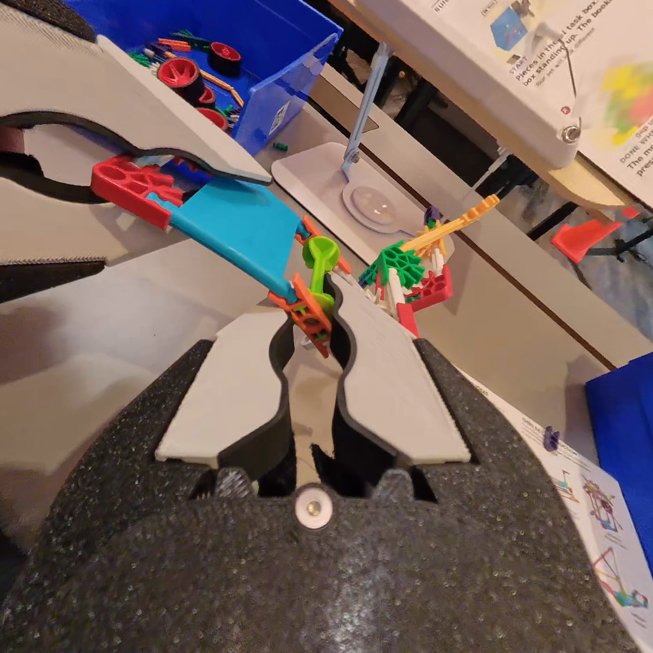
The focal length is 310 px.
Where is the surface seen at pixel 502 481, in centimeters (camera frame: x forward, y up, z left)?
(6.2, -2.9, -3.3)

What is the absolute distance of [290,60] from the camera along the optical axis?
1.319 ft

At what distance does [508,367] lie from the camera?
1.149 feet

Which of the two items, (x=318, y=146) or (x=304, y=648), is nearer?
(x=304, y=648)

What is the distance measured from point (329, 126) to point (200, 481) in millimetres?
510

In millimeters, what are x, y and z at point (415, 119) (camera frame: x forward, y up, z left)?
(1250, 851, -362)

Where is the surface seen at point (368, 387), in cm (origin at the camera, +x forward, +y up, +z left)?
(8.0, -1.5, -1.0)

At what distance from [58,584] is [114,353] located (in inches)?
6.72

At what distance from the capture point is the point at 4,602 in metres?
0.120

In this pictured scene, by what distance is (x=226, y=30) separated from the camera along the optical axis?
39.3 cm

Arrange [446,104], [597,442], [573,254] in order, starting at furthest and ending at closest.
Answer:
1. [573,254]
2. [446,104]
3. [597,442]

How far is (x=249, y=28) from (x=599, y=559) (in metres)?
0.657

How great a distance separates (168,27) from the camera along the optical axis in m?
0.366

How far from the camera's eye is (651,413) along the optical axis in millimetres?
312

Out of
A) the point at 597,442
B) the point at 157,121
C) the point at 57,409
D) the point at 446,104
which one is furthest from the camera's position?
the point at 446,104

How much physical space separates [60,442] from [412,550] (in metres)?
0.188

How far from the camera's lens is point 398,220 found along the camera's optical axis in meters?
0.392

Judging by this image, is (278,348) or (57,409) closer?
(278,348)

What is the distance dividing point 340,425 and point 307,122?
0.474 metres

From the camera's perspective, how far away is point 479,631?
4.3cm

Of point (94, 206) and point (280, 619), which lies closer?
point (280, 619)

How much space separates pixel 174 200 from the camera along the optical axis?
93 millimetres

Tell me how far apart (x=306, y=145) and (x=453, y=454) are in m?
0.427
